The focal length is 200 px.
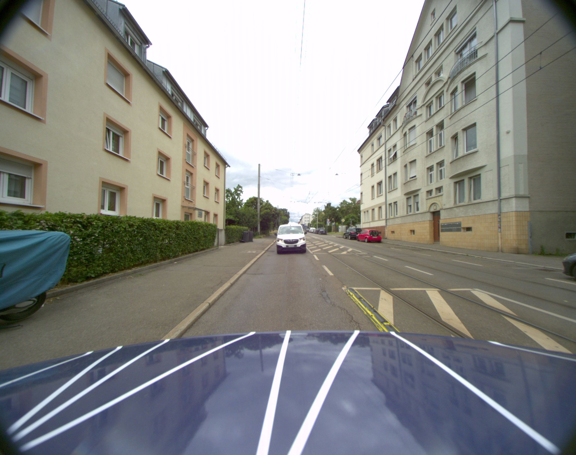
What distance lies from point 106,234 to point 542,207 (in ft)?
62.6

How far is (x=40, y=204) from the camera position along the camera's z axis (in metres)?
5.97

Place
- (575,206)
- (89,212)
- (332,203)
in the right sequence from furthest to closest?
1. (332,203)
2. (575,206)
3. (89,212)

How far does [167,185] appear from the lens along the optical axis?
12131 mm

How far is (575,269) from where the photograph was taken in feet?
18.9

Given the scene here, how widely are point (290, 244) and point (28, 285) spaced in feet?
30.8

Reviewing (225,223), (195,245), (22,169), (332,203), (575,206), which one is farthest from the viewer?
(332,203)

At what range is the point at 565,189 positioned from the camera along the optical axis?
1078 centimetres

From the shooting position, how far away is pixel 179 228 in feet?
27.7

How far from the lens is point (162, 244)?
7.48m

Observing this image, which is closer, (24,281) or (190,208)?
(24,281)

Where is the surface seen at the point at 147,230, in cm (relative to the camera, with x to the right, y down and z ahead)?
(-457, 4, 653)

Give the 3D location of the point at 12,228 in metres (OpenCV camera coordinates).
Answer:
(-4.71, -0.02, 3.44)

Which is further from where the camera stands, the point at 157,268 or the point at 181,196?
the point at 181,196

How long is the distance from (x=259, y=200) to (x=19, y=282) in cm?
2746

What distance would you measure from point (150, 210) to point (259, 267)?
6.85m

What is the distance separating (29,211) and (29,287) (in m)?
4.79

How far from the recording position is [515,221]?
10.8 meters

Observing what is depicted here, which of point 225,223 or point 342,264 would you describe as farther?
point 225,223

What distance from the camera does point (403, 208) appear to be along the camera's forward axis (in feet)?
69.6

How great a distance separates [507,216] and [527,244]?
1.70 metres

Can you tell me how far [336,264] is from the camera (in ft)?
27.7

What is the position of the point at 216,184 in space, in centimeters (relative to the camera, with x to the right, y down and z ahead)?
(-722, -450, 2012)
